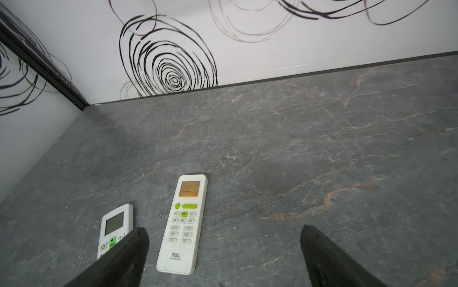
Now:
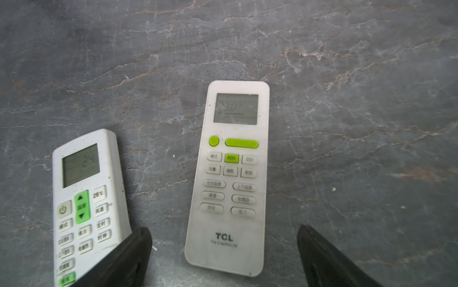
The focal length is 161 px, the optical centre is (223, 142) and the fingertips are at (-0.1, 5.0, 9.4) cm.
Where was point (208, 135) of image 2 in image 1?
[175, 203]
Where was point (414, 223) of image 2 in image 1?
[270, 243]
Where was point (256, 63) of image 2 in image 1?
[205, 163]
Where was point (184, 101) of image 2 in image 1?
[169, 185]
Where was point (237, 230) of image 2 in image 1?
[182, 250]
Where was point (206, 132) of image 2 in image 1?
[174, 202]
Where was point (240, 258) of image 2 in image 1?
[181, 265]
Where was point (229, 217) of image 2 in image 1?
[179, 244]
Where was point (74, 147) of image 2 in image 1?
[112, 214]
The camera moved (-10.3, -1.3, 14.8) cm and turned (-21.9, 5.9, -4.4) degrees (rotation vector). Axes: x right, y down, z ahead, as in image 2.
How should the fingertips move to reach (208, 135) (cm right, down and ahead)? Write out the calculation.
Same point in image 1: (175, 203)
Lens distortion: small
Without the rotation = (175, 203) rotated by (21.9, -5.9, 4.4) degrees = (158, 135)
Parallax in x = 158 - 208 = -50 px
Pixels from centre = 158 - 223 = -65 px
Depth = (focal length * move right - pixels from centre * move ahead) / parallax = (161 * (-10.3) - (-65) * 14.8) / (-50) = (-1658.3 - (-962)) / (-50) = -696.3 / (-50) = 13.9 cm
Right of the camera = (x - centre x) * depth / focal length = (208 - 223) * 13.9 / 161 = -1.3 cm
Down from the camera = (y - centre y) * depth / focal length = (135 - 142) * 13.9 / 161 = -0.6 cm
From the fingertips = (right, down, depth) - fingertips = (-1.3, -0.6, 13.9) - (-0.1, 5.0, 9.4) = (-1.2, -5.6, 4.5) cm
Would the fingertips close on that exact spot? no
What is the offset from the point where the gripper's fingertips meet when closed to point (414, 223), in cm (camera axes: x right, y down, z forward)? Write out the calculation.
Same point in image 1: (270, 243)
Lens distortion: small
Without the rotation = (270, 243) rotated by (21.9, -5.9, 4.4) degrees = (243, 172)
Parallax in x = 243 - 414 = -171 px
Pixels from centre = 243 - 223 = 20 px
Depth = (focal length * move right - pixels from centre * move ahead) / parallax = (161 * (-10.3) - 20 * 14.8) / (-171) = (-1658.3 - 296) / (-171) = -1954.3 / (-171) = 11.4 cm
Right of the camera: about 13.6 cm
Down from the camera: about 5.4 cm
From the fingertips = (right, down, depth) - fingertips = (13.6, 5.4, 11.4) - (-0.1, 5.0, 9.4) = (13.7, 0.4, 2.0) cm
Would the fingertips close on that exact spot? no
